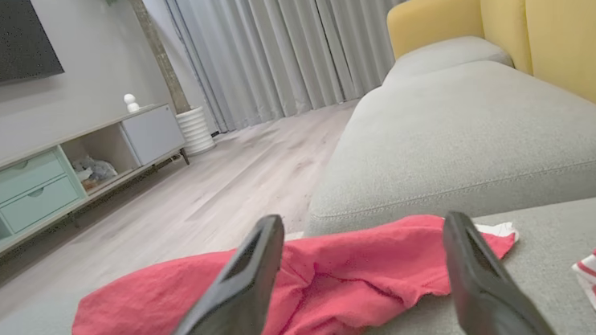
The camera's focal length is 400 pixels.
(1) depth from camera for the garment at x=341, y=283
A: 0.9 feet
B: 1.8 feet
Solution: A
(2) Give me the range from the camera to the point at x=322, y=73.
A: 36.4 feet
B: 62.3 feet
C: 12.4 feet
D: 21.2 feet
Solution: C
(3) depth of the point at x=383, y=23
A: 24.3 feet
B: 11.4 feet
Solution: B
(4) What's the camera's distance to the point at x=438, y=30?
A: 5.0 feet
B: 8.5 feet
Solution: B
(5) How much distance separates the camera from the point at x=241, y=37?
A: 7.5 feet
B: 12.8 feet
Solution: B
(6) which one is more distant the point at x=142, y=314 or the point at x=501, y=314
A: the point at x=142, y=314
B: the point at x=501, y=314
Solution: A
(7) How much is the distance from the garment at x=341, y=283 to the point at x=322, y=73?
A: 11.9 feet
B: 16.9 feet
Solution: A
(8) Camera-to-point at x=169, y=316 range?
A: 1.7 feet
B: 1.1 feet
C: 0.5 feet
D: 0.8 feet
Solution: D
